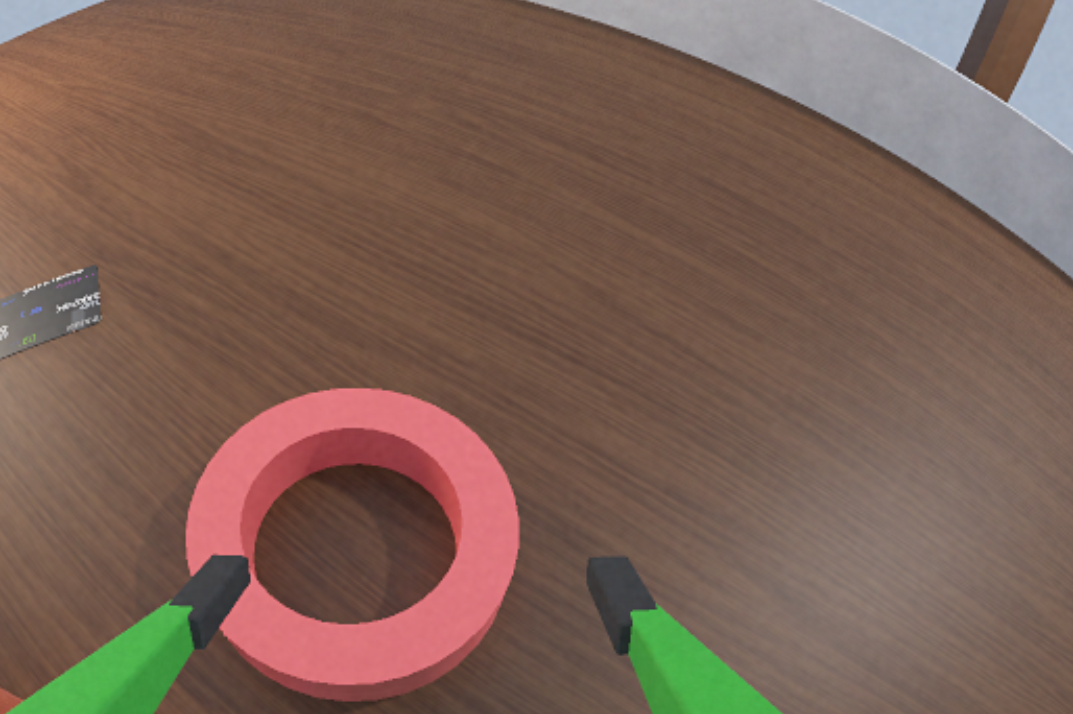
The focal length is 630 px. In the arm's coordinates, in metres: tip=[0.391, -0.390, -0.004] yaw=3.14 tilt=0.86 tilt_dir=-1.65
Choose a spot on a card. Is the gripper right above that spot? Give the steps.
Card: at (32, 318)
Where the gripper would land if it went straight down: (411, 651)
Error right in the picture ≈ -0.215 m
Error up in the picture ≈ 0.167 m
Picture right, in the arm's axes = (cos(yaw), sin(yaw)) = (cos(3.14), sin(3.14)) = (-1.000, 0.002)
Picture up, in the arm's axes = (-sin(yaw), cos(yaw)) = (-0.002, -1.000)
Move = error right · picture right + error up · picture up = -0.215 · (-1.000, 0.002) + 0.167 · (-0.002, -1.000) = (0.215, -0.167) m
Goal = tip + move = (0.391, -0.390) + (0.215, -0.167) = (0.606, -0.557) m
Length of the move = √(0.215² + (-0.167)²) = 0.272 m
Lined up (within 0.02 m)? 0.272 ≥ 0.02, so no
